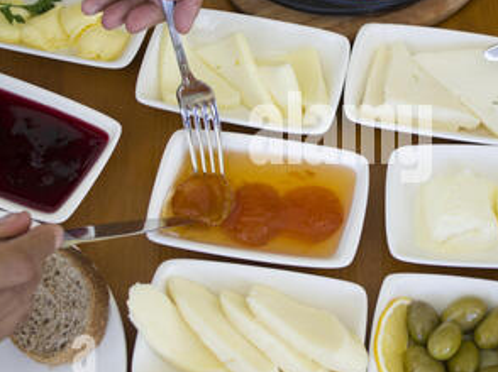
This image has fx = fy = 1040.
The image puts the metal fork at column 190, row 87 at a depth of 73.2cm.
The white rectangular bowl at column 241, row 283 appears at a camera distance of 70.4cm.
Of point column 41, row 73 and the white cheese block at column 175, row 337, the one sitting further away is point column 41, row 73.
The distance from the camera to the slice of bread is 68.1cm.
